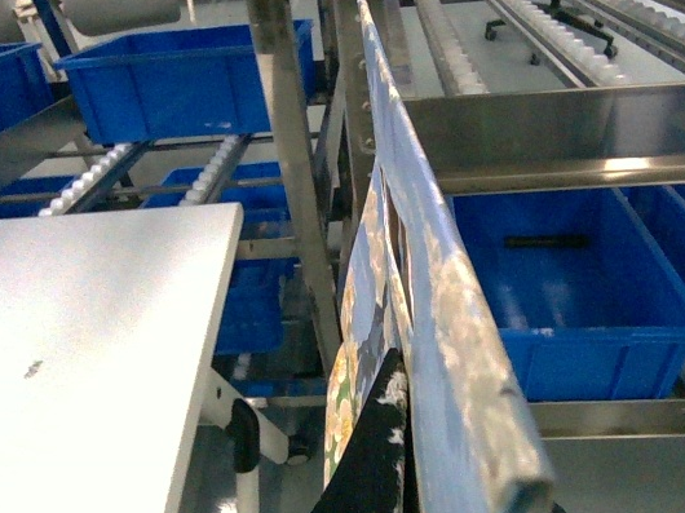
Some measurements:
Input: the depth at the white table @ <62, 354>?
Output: 52.0 cm.
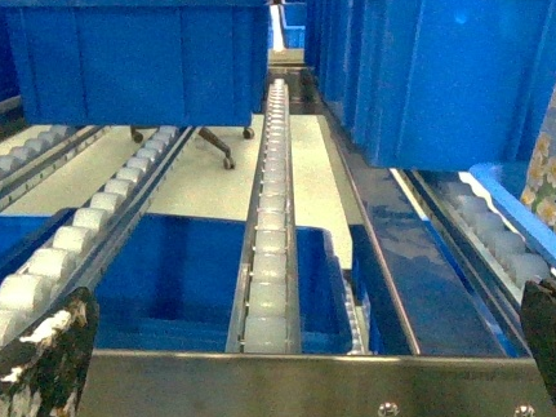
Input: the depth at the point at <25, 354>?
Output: 7.7 cm.
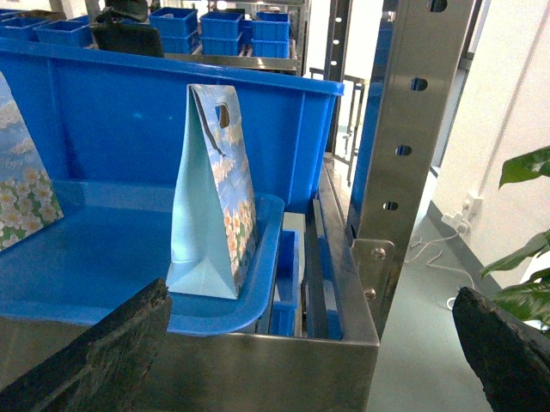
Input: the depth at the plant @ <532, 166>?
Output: 72.7 cm.
